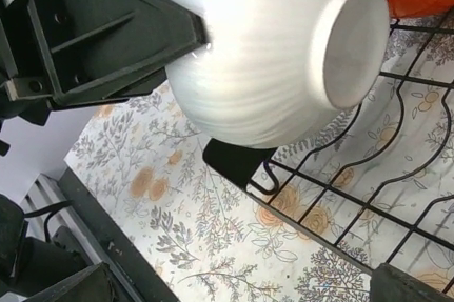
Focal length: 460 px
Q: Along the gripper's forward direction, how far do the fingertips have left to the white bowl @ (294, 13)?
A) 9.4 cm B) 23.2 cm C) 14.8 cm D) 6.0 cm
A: A) 9.4 cm
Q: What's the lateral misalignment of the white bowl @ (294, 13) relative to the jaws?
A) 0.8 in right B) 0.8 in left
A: A) 0.8 in right
